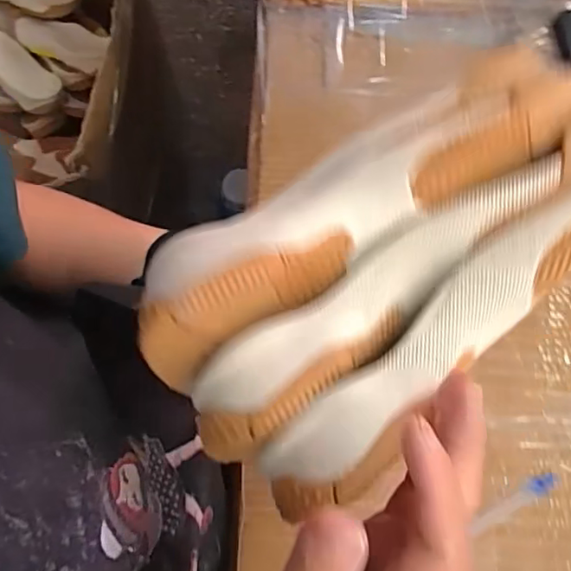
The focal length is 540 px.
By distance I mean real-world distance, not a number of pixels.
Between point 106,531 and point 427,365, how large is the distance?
0.499 feet

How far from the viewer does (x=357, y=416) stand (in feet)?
0.657

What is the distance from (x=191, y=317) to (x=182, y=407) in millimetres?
192

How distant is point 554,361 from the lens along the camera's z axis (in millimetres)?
387

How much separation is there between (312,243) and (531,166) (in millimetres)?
95

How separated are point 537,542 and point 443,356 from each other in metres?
0.235

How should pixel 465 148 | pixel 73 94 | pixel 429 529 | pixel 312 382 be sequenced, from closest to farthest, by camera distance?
pixel 429 529 < pixel 312 382 < pixel 465 148 < pixel 73 94

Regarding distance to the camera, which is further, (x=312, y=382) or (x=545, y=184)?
(x=545, y=184)

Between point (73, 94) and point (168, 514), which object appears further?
point (73, 94)

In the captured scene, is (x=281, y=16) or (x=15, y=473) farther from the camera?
(x=281, y=16)

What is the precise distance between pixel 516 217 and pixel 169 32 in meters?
1.308

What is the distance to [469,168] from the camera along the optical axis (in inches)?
8.60

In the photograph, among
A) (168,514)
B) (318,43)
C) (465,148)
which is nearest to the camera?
(465,148)

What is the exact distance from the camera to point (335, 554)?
15.5 cm

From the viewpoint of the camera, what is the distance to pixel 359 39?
458mm

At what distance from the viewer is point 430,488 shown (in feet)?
0.530

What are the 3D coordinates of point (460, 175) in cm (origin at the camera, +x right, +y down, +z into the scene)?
(7.1, -4.5, 21.8)

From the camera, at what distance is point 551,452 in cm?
37.1

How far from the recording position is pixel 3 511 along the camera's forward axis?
20.4cm

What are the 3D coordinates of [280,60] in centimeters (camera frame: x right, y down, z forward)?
(-0.4, -19.4, 46.5)

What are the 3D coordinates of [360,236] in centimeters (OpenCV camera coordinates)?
(3.1, -2.0, 22.2)

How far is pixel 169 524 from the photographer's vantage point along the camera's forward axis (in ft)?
1.086

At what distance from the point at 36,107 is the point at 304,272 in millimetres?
847
